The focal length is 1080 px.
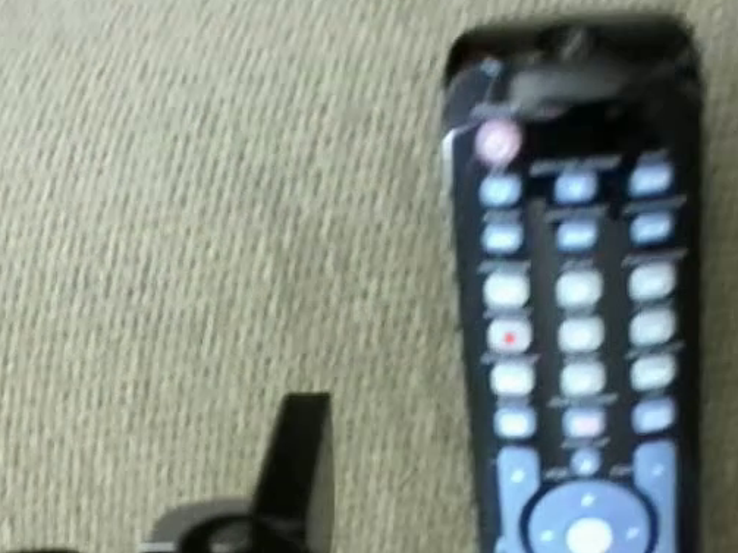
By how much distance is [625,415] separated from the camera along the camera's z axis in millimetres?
212

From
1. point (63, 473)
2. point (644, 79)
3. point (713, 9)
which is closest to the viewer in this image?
point (644, 79)

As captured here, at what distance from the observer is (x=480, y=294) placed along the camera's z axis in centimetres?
21.2

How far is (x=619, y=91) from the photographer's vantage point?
0.196 metres

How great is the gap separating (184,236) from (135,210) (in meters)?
0.014

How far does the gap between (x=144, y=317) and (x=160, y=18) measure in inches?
2.95

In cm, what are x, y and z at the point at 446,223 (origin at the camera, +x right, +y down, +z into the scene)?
(1.8, -1.2, 24.5)

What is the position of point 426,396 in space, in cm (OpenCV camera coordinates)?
(1.4, 2.8, 25.2)

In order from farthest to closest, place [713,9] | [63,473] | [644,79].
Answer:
[63,473]
[713,9]
[644,79]

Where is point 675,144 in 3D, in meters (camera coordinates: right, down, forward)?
(0.057, -0.025, 0.198)

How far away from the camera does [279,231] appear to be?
253mm

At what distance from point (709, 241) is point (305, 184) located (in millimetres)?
92

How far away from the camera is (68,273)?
264 millimetres

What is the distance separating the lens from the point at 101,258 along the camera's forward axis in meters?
0.262

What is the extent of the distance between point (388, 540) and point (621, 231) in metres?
0.105

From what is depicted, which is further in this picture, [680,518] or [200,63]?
[200,63]

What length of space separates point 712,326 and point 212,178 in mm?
120

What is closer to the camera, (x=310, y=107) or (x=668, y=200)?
(x=668, y=200)

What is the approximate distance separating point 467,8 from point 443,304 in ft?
0.228

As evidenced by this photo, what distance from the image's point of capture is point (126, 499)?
27.1cm

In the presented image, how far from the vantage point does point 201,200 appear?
0.257 m

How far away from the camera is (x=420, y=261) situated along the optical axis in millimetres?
247

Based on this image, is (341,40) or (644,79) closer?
(644,79)
